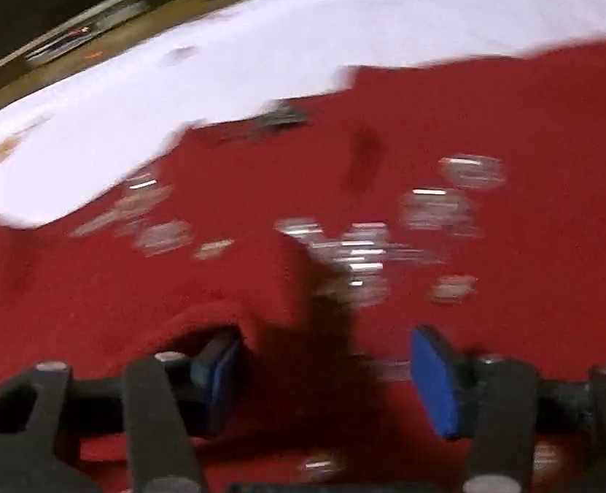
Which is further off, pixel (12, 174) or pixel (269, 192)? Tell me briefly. Pixel (12, 174), I'd say.
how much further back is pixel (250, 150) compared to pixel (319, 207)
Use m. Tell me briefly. My estimate is 0.062 m.
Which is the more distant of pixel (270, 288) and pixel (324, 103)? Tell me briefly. Pixel (324, 103), it's more distant.
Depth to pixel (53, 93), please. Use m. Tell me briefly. 0.595 m or so.
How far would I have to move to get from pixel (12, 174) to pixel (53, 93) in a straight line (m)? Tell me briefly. They're about 0.168 m apart.
